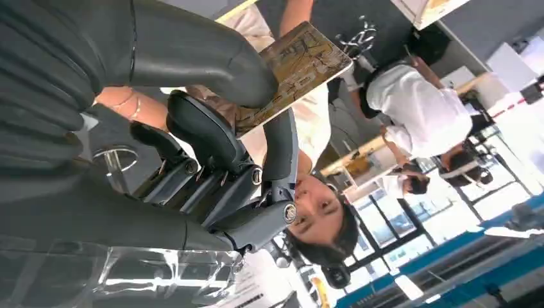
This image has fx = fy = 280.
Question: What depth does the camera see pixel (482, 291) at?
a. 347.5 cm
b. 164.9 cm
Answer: a

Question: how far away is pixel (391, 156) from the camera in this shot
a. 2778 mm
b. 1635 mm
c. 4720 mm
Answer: a

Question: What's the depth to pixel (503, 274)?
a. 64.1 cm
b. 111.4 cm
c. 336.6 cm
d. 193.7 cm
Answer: c

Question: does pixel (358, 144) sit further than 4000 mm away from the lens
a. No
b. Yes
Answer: a

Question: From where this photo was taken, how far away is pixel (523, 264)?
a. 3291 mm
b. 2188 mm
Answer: a

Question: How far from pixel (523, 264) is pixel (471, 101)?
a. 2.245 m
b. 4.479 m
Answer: a

